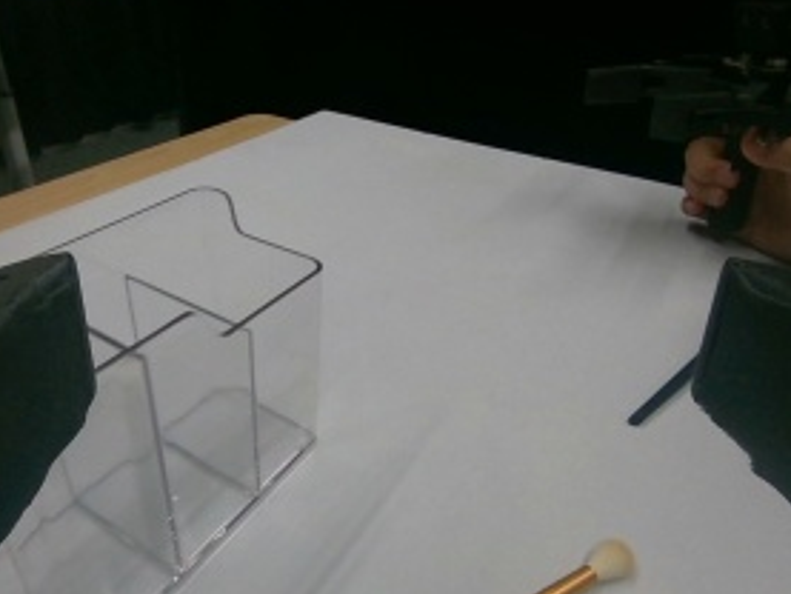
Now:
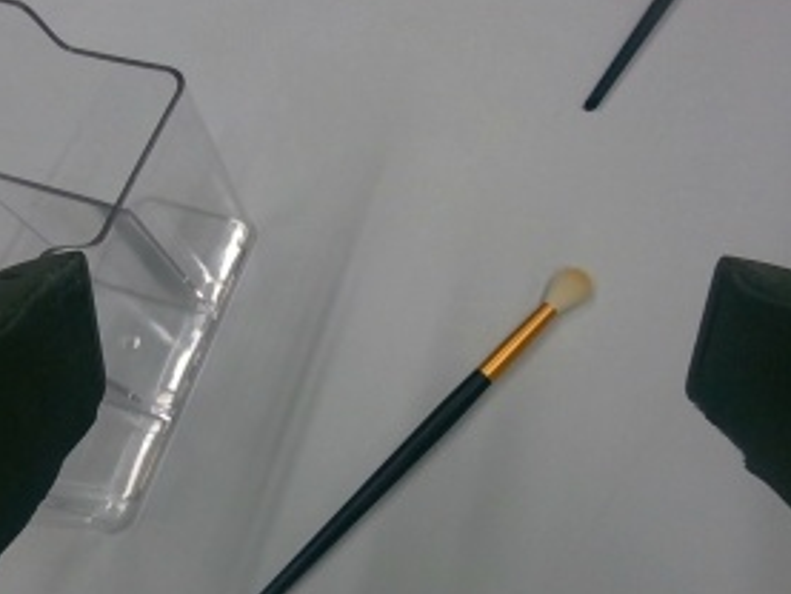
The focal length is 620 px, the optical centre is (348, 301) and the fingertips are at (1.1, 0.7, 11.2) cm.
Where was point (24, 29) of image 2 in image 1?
[219, 212]
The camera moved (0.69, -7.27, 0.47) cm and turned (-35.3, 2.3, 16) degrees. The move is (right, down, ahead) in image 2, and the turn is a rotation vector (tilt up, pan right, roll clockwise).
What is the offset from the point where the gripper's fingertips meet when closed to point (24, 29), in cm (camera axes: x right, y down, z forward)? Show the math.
In image 1: (219, 212)
Lens distortion: small
With the camera's turn undone = (219, 212) rotated by (35.3, -2.3, -16) degrees = (52, -216)
Disparity in y = -216 − 29 = -245 px
Pixels from centre = -216 − 301 = -517 px
Depth = (focal length × move down − pixels from centre × move ahead) / disparity = (620 × (-7.27) − (-517) × 0.47) / (-245) = (-4507.4 − (-242.99)) / (-245) = -4264.41 / (-245) = 17.4 cm
Right of the camera = (x − centre x) × depth / focal length = (24 − 348) × 17.4 / 620 = -9.1 cm
Down from the camera = (y − centre y) × depth / focal length = (29 − 301) × 17.4 / 620 = -7.6 cm
From the fingertips = (right, down, depth) − fingertips = (-9.1, -7.6, 17.4) − (1.1, 0.7, 11.2) = (-10.2, -8.3, 6.2) cm
Would the fingertips close on that exact spot? no
